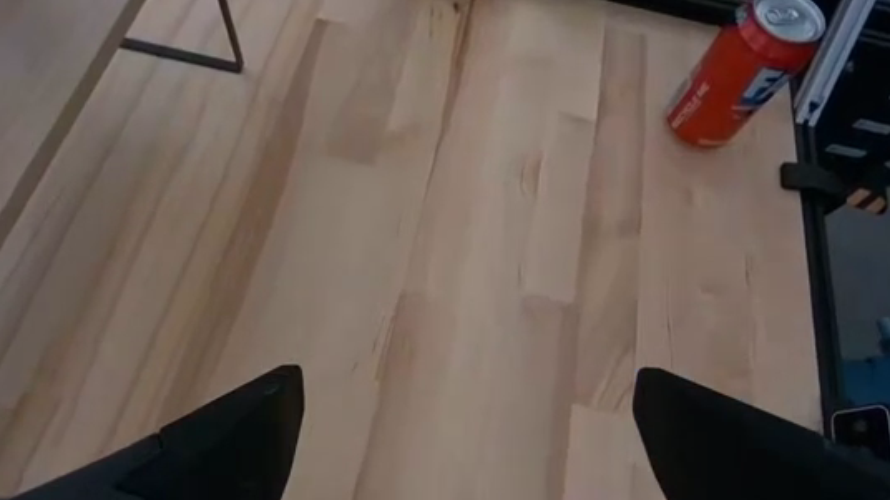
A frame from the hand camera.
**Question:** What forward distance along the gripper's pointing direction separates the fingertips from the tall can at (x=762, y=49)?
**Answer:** 34.0 centimeters.

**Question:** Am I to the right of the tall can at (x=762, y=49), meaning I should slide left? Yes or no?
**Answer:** No.

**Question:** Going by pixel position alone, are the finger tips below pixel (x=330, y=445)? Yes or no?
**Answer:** No.

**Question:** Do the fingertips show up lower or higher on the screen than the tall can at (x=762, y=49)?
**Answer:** Lower.

